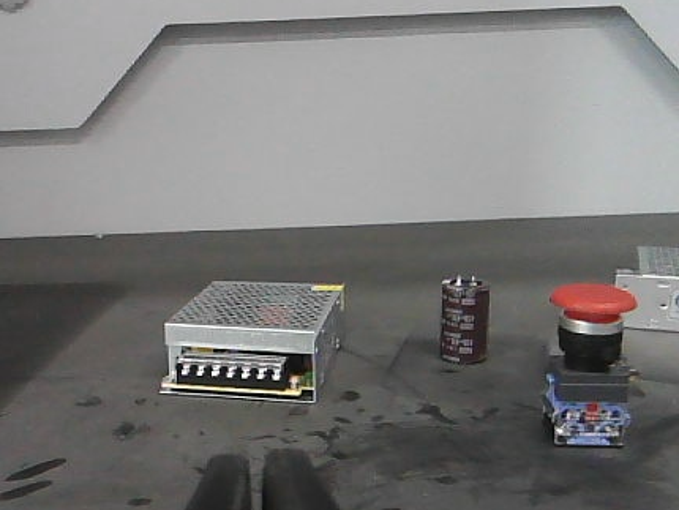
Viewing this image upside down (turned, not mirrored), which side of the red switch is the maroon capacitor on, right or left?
Right
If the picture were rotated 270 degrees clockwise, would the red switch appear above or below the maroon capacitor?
Above
